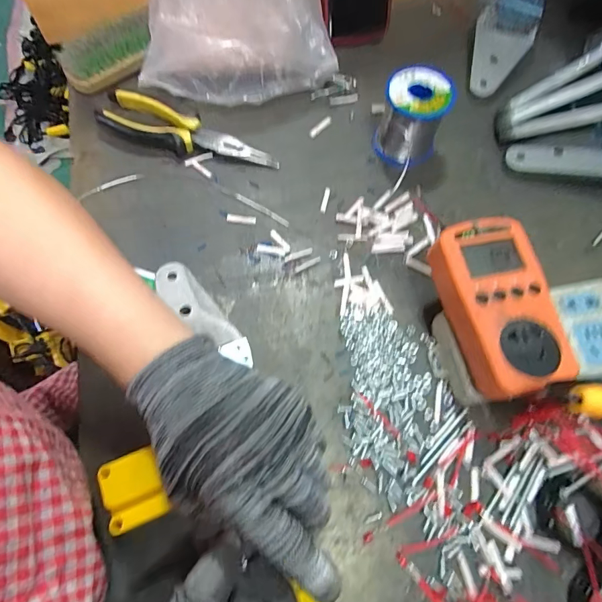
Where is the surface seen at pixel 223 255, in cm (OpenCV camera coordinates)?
(-7.4, -4.3, 37.3)

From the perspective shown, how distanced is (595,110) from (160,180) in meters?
0.442

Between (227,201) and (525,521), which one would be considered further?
(227,201)

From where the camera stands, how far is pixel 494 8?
51.6cm

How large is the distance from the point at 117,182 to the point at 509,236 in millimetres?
363

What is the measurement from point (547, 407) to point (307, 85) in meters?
0.399

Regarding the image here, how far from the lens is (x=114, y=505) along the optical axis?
0.238 metres

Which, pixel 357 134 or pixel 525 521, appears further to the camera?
pixel 357 134

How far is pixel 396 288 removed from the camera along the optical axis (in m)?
0.367

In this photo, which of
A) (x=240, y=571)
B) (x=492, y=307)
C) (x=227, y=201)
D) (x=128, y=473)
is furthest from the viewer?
(x=227, y=201)

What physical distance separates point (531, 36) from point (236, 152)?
382mm

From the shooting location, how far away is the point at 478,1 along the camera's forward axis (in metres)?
0.550

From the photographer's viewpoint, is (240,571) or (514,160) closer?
(240,571)

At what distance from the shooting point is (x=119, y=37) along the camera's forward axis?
449 mm

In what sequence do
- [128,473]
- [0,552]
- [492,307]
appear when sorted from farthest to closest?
[492,307] > [128,473] > [0,552]

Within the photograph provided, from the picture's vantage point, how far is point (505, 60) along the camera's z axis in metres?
0.486

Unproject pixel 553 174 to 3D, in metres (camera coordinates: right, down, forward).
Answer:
(0.262, -0.130, 0.429)

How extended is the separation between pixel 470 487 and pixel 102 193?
0.423 m

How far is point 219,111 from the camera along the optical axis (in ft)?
1.448

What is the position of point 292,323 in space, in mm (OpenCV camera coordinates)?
(-8, 20, 347)

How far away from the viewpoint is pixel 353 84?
46.6 centimetres

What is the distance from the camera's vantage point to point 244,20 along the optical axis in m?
0.411

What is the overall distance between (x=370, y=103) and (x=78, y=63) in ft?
1.071
